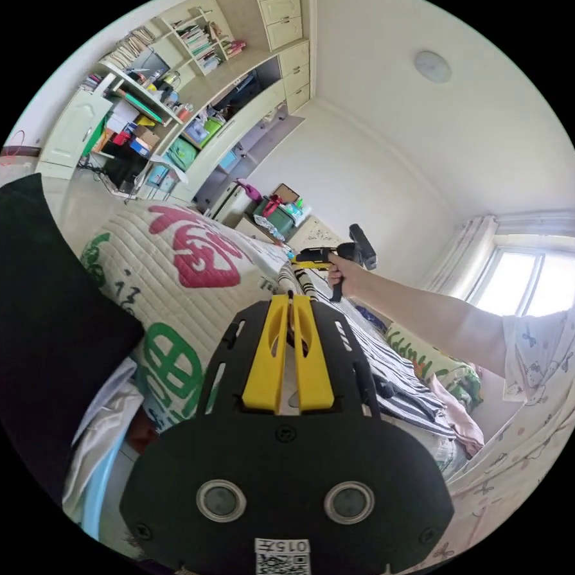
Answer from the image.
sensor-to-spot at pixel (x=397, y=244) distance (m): 3.2
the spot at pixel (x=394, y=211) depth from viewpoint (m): 3.1
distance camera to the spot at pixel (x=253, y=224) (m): 2.8
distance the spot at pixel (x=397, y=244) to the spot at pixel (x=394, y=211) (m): 0.7
